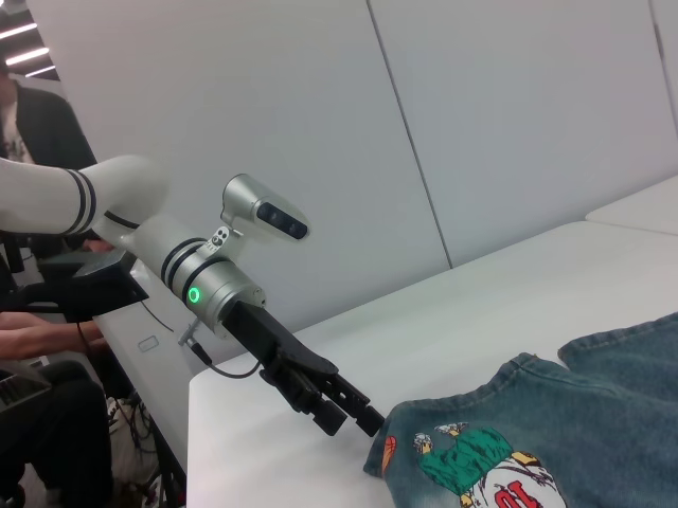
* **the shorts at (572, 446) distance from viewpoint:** 42.1 centimetres
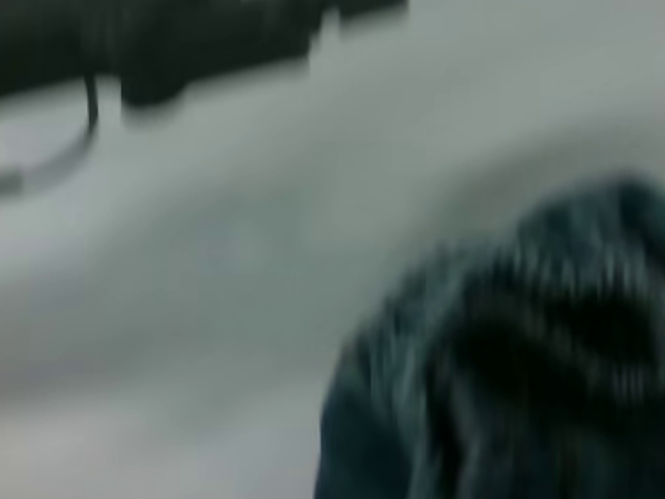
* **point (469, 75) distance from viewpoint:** 39.0 centimetres
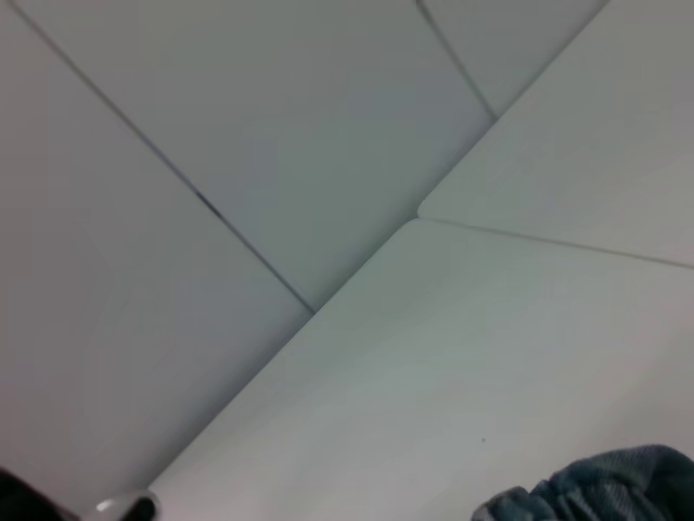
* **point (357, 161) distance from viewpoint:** 88.0 centimetres
